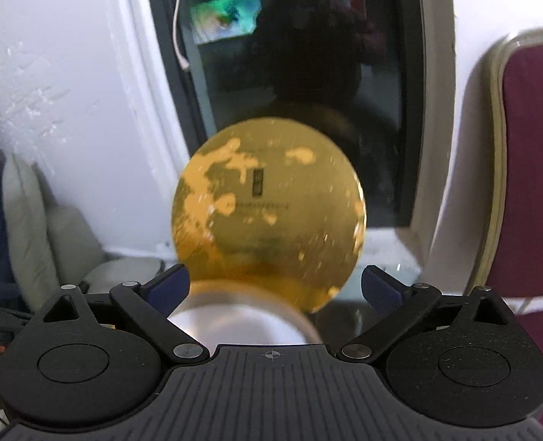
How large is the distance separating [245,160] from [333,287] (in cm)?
26.4

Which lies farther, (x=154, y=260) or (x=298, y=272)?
(x=154, y=260)

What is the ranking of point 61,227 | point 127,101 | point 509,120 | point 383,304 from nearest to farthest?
point 383,304, point 509,120, point 127,101, point 61,227

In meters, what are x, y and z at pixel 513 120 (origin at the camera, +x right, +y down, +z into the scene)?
(0.314, -0.125, 0.253)

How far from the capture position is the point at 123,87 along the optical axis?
1.362 ft

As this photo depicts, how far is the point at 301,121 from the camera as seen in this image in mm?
519

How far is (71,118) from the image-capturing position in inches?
19.18

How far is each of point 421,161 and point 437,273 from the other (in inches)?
9.01

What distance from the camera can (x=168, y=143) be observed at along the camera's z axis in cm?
54.5

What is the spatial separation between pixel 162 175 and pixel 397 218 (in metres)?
0.51

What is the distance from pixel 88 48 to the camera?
1.238ft

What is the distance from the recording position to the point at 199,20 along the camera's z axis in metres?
0.42

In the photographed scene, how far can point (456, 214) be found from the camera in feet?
1.35

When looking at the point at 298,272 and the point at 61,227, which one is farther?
the point at 61,227

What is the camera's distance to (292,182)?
47.1cm

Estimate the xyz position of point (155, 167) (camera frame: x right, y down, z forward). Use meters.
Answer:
(-0.226, -0.101, 0.521)

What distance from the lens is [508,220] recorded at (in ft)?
1.01

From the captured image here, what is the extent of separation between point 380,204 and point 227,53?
17.33 inches

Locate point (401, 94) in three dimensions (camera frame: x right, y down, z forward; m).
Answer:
(0.226, -0.218, 0.426)

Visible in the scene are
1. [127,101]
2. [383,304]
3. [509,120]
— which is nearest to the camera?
[383,304]

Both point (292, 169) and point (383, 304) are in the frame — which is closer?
point (383, 304)

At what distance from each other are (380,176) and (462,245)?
0.22 metres

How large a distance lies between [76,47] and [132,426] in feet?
2.00
